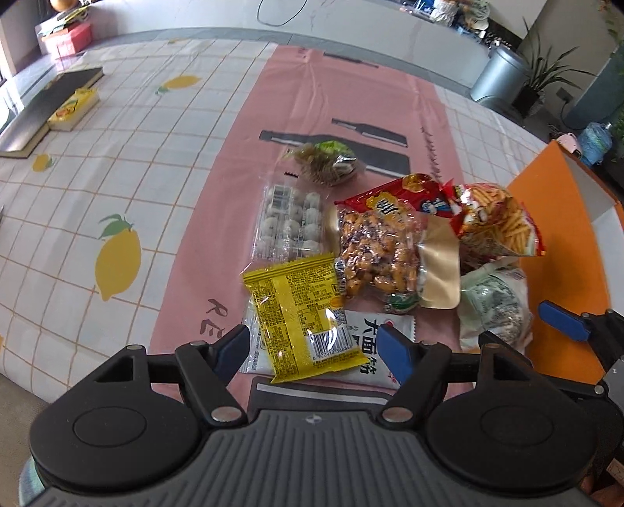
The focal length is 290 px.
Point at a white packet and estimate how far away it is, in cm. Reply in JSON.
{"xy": [362, 324], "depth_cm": 22.2}
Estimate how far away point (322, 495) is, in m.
0.038
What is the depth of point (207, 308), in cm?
21.4
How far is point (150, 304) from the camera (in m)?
0.206
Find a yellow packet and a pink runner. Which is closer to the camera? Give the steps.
Yellow packet: pixel (297, 300), depth ≈ 20.7 cm
Pink runner: pixel (302, 88), depth ≈ 35.6 cm
Depths: 20.7 < 35.6
Closer to the camera: yellow packet
